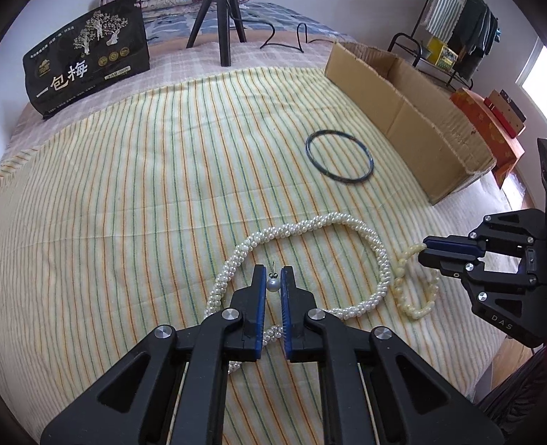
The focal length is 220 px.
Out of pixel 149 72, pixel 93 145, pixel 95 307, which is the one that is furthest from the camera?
pixel 149 72

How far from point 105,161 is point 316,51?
0.424 meters

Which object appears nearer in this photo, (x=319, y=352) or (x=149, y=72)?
(x=319, y=352)

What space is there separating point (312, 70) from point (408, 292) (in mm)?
326

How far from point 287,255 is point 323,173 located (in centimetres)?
8.0

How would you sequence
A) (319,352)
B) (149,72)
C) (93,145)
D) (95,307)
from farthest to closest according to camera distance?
(149,72) > (93,145) > (95,307) > (319,352)

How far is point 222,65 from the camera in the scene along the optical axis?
10.40 inches

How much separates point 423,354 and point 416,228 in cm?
11.6

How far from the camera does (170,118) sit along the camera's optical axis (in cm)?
18.8

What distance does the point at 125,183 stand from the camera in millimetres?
149

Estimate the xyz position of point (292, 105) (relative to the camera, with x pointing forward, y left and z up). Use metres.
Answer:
(0.221, -0.022, 0.133)

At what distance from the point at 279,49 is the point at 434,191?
0.361 m

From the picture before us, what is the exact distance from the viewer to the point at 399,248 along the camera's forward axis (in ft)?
0.528

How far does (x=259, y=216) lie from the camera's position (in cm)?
15.4

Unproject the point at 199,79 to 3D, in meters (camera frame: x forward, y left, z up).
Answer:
(0.223, 0.095, 0.184)

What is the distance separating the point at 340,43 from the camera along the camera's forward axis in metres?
0.224

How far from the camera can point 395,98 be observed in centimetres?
17.7

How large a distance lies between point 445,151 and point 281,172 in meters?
0.161

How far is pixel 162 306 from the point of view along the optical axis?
11.9 cm

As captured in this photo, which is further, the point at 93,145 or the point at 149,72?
the point at 149,72

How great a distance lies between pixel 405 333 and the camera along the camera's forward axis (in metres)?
0.130

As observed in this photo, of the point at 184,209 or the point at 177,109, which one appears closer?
the point at 184,209

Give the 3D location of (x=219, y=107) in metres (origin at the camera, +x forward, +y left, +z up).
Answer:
(0.202, 0.057, 0.122)
